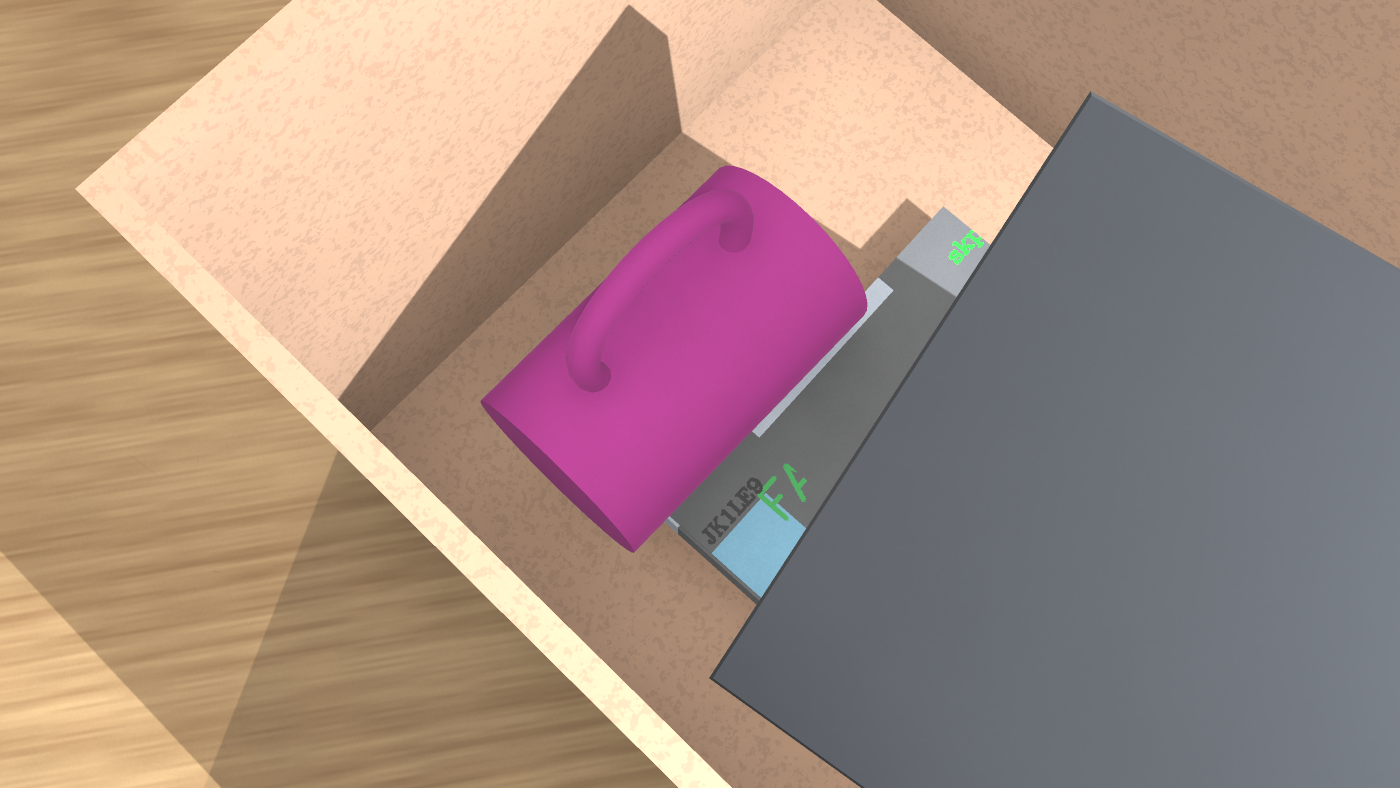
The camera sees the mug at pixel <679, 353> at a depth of 419 mm.
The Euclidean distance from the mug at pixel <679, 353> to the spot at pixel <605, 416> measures 29 mm.
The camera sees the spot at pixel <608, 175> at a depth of 482 mm.
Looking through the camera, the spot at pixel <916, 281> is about 481 mm away.
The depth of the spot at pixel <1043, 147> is 510 mm.
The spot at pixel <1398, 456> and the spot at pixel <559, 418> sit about 229 mm from each other.
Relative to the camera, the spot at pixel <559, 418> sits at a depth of 413 mm.
